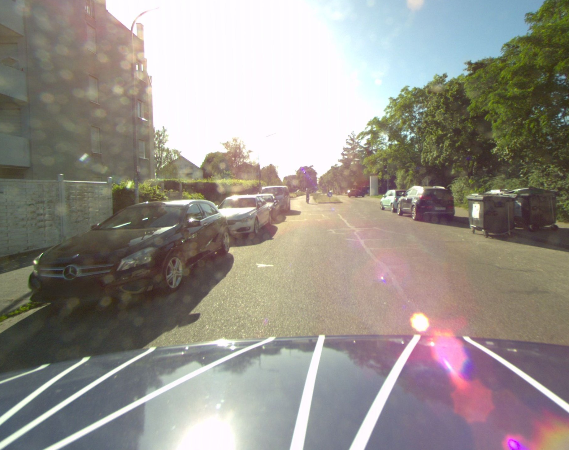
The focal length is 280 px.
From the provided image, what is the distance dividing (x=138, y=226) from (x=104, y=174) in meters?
13.0

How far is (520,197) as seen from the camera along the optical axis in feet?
26.4

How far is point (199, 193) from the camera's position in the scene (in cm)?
2070

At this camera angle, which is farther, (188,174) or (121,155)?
(188,174)

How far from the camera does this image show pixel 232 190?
23.9m

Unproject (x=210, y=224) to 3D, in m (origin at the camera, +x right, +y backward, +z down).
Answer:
(-1.61, -6.75, -0.04)

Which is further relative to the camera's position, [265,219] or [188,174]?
[188,174]

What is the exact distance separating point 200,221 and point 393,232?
6781 millimetres

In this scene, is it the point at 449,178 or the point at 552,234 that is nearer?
the point at 552,234

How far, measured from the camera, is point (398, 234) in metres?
9.46

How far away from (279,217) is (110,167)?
33.1 feet

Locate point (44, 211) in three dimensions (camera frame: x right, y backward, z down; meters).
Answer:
(-6.35, -8.61, -0.43)

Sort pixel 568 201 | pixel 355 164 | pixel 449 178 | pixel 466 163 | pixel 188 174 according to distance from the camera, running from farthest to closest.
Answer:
pixel 188 174, pixel 355 164, pixel 449 178, pixel 466 163, pixel 568 201

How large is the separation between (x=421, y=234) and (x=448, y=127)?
35.9 ft

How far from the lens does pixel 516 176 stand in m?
12.9

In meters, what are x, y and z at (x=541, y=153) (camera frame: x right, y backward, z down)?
(10.19, -9.61, -2.76)

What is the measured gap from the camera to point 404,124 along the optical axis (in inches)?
1147

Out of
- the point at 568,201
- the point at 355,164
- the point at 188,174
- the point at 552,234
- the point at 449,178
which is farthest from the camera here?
the point at 188,174

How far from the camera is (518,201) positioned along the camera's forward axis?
7485 millimetres

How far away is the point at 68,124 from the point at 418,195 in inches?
678

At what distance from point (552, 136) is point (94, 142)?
851 inches

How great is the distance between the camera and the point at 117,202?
11.2 m

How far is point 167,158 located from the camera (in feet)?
183
